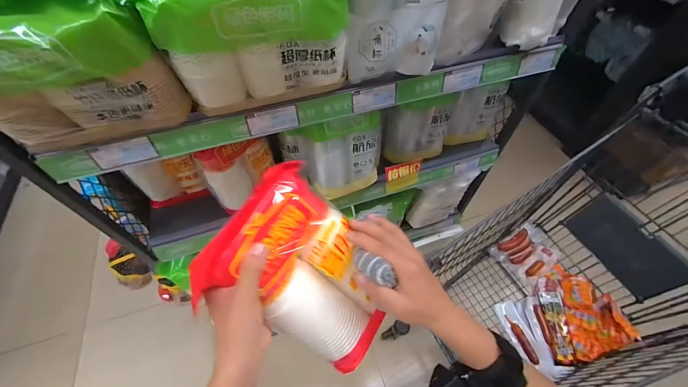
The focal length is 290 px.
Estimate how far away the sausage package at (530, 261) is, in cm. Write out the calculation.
Edge pixels: (510, 235), (548, 273)
True size ≈ 17.9 cm
Size in pixels = √((548 − 510)² + (273 − 235)²) = 54 px
Distance = focal length × true size ÷ size in pixels = 290 × 17.9 ÷ 54 = 96.1 cm
